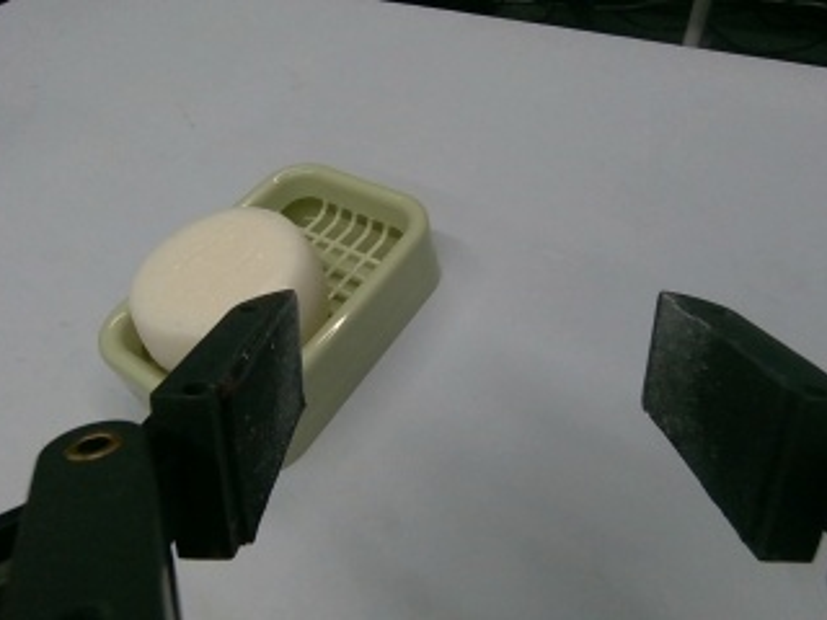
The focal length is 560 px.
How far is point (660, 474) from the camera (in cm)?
18.5
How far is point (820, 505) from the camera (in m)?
0.071
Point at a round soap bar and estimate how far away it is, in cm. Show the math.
Location: (236, 257)
Opposite edges: (131, 303), (318, 263)
Apparent span = sqrt((318 - 131)^2 + (303 - 263)^2) = 191 px
Real span ≈ 6.4 cm
Distance from the camera = focal length * real span / apparent span = 560 * 6.4 / 191 = 18.8 cm
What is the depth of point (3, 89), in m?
0.409
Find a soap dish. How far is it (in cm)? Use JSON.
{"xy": [363, 223], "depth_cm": 25.2}
